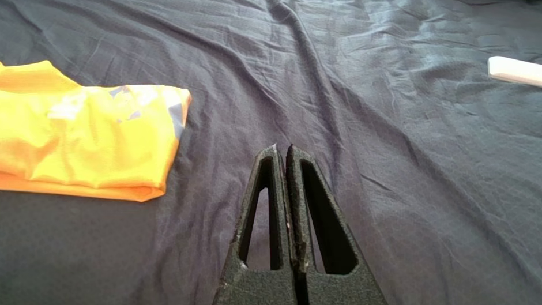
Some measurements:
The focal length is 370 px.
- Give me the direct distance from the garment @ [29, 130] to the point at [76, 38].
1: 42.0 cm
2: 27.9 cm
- 2
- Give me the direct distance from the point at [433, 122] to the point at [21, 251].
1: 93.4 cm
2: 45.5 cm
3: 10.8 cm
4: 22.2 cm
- 2
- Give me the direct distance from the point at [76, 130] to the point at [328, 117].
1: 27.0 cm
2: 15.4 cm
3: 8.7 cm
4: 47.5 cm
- 1
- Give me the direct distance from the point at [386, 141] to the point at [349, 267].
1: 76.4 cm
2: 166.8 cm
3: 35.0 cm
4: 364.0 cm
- 3
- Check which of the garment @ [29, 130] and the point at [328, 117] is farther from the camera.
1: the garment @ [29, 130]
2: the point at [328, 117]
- 2
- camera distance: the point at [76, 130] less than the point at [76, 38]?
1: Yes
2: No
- 1
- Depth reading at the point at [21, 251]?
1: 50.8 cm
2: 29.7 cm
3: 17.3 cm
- 2
